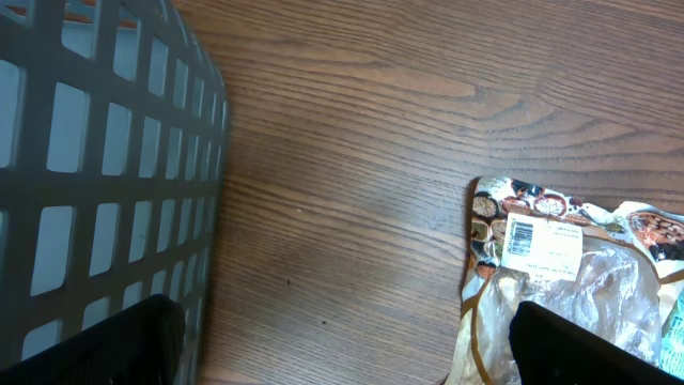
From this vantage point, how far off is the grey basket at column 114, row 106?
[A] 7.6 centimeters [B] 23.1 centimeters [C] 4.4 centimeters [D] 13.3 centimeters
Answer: D
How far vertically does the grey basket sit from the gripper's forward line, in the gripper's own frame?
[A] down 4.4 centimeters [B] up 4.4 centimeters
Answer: B
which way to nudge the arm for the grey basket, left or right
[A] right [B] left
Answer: B
